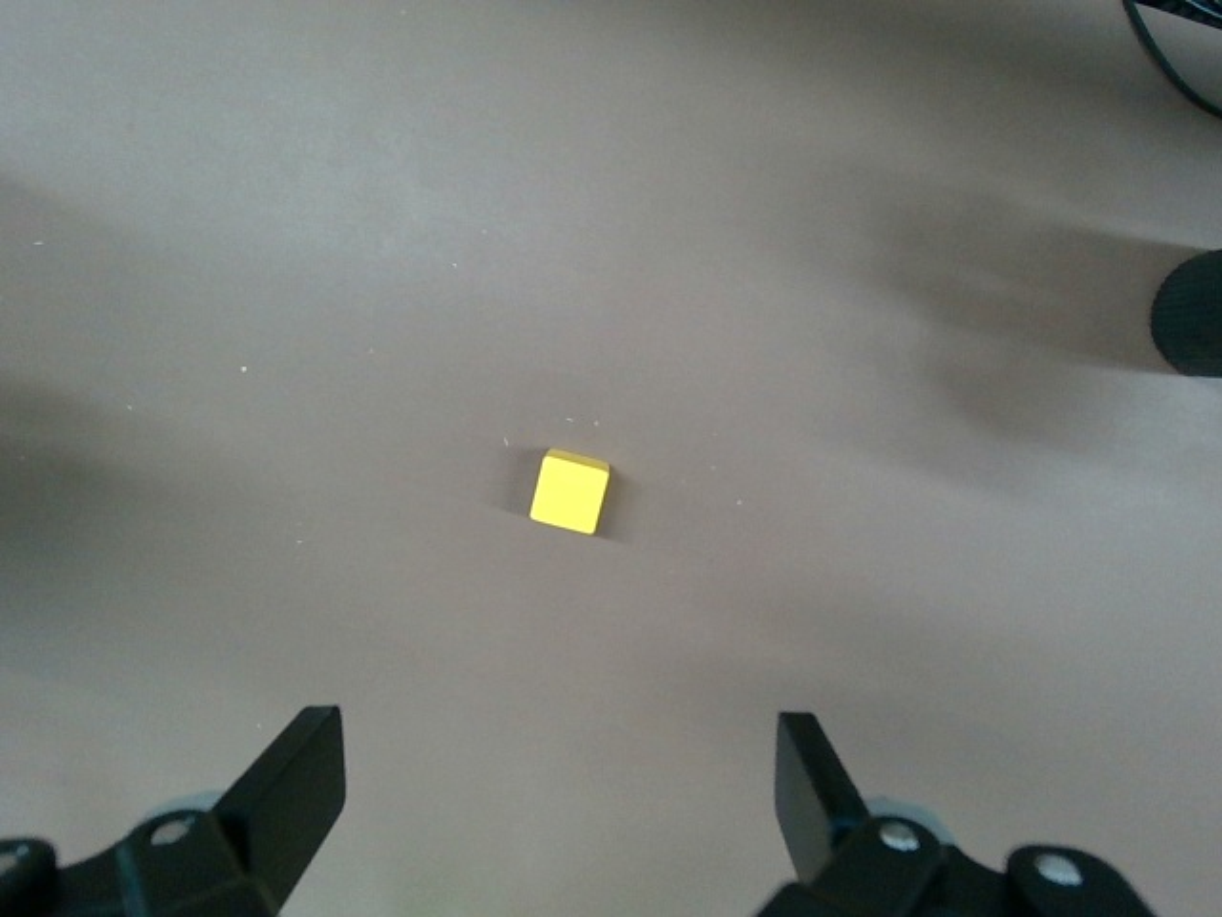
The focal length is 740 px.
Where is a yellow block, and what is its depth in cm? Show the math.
Pixel: (569, 491)
Edge pixels: (561, 526), (579, 455)
Apparent span = √((579 − 561)² + (526 − 455)²) = 73 px
True span ≈ 5.4 cm
Depth = focal length × true span / apparent span = 740 × 5.4 / 73 = 54.7 cm
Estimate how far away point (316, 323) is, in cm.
59.0
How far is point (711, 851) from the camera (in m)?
0.640
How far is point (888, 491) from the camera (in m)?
0.594
